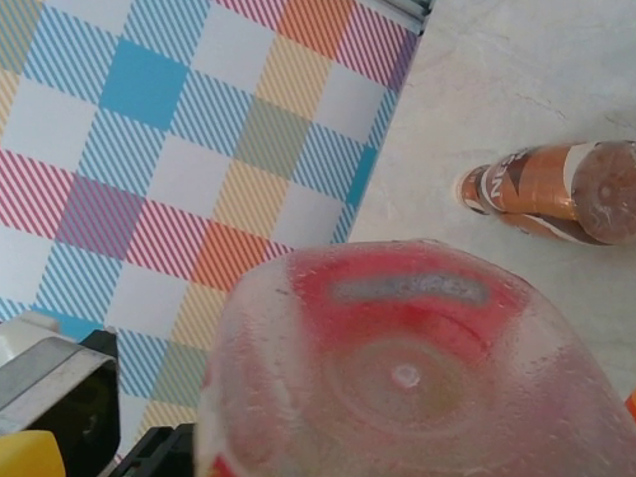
Prompt: Tell me: pixel x=181, y=458 or pixel x=570, y=314, which is nearer the camera?
Response: pixel x=181, y=458

Prompt: Depth to pixel x=75, y=462, please.
Response: 14.3 cm

Prompt: Measure pixel x=75, y=462 to pixel x=420, y=145, straight line.
Response: 47.4 cm

Prompt: Given pixel x=242, y=243 and pixel x=402, y=140, return the one closer to the camera.
Response: pixel x=402, y=140

